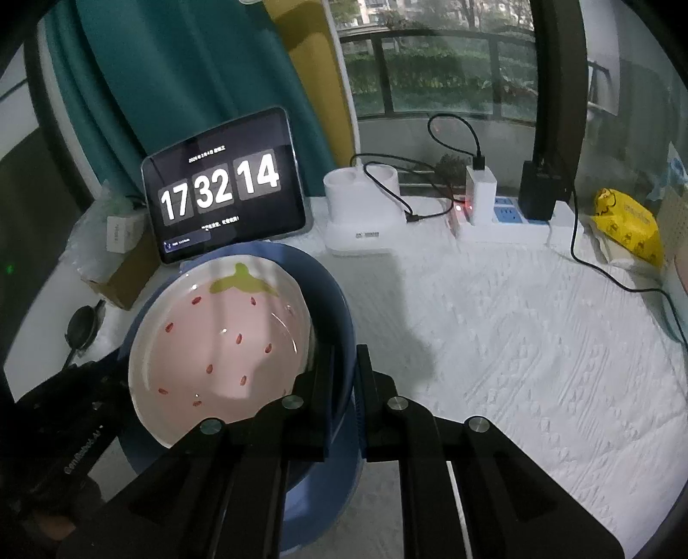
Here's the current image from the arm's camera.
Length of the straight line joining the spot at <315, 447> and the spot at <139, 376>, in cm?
12.9 centimeters

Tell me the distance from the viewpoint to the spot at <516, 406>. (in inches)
6.2 inches

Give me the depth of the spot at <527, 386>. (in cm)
16.5 centimeters

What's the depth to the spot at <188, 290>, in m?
0.164 meters

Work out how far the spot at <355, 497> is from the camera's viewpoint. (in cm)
14.1 centimeters

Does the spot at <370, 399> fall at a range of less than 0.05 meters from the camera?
no

